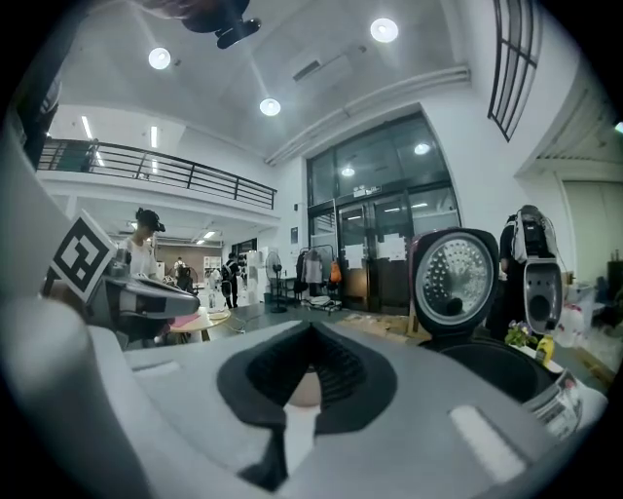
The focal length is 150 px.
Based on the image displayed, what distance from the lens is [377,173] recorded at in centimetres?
296.4

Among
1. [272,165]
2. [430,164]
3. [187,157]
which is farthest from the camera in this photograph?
[272,165]

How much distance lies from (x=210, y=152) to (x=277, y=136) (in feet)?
6.590

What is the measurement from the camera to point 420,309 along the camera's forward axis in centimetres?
29.2

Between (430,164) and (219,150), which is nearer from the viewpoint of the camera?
(430,164)

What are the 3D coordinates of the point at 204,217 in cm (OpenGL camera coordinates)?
(-277.8, 82.8, -324.2)

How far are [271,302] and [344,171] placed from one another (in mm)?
4073

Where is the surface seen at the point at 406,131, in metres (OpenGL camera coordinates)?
(2.149, 2.733, -2.480)

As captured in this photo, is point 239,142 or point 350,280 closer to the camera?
point 350,280

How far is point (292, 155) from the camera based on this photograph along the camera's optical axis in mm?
4204

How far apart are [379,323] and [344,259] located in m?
1.584

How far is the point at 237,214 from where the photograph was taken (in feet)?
11.420

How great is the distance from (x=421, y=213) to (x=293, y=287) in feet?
10.843

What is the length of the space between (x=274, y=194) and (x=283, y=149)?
147.7 centimetres

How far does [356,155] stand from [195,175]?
4.130 metres

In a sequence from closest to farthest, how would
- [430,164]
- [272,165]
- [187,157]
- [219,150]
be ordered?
[430,164]
[187,157]
[219,150]
[272,165]

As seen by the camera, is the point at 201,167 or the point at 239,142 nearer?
the point at 201,167

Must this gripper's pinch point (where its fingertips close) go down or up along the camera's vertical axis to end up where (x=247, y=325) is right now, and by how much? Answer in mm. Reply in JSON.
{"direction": "down", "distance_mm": 1360}

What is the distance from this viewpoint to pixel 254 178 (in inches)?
163.48

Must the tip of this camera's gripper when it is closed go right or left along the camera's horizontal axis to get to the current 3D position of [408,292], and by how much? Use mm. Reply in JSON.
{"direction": "right", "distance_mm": 1821}

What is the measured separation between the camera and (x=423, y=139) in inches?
88.89

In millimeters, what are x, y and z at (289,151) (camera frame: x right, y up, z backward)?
(-723, 3063, -4045)

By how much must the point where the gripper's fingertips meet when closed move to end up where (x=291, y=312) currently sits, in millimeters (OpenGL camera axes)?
(-473, -1353, -3039)

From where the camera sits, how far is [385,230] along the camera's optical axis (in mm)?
2803

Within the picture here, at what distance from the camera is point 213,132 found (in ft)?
9.962

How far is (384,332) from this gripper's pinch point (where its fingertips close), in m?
2.443

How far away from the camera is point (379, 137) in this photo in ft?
9.551
